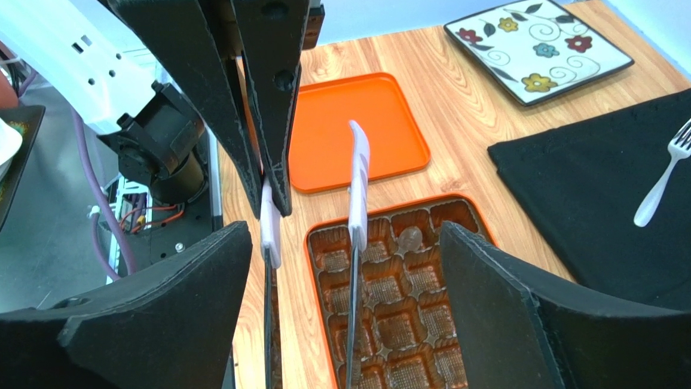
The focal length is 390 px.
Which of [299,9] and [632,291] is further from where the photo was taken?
[632,291]

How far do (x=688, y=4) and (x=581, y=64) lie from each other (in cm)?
19.2

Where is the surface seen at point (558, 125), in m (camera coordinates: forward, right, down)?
(0.533, 0.296, -0.096)

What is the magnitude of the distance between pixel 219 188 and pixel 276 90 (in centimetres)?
37.9

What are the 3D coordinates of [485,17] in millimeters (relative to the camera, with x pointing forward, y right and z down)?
(650, 239, -303)

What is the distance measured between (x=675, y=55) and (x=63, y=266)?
0.932 metres

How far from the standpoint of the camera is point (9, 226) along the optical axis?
0.460 meters

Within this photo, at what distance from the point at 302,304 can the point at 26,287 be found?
0.993 feet

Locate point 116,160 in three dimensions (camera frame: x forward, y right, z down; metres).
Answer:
(0.512, -0.307, -0.046)

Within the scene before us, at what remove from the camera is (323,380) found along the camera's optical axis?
1.204 feet

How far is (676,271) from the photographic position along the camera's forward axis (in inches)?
16.01

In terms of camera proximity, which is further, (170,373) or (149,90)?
(149,90)

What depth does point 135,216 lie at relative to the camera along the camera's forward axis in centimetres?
46.3

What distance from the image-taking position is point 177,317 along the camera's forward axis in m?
0.087

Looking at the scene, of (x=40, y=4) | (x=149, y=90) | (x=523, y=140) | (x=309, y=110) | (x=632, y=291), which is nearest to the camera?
(x=40, y=4)

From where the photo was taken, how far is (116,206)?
18.58 inches

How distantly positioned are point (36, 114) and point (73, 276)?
256 mm

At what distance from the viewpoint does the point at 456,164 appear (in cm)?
50.0

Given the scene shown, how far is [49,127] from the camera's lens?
1.804 feet

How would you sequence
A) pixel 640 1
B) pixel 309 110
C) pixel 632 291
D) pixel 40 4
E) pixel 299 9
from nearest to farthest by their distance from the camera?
pixel 299 9 → pixel 40 4 → pixel 632 291 → pixel 309 110 → pixel 640 1

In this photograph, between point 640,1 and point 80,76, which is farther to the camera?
point 640,1

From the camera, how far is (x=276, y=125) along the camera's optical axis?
0.491 ft

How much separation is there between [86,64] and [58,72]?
2.1cm
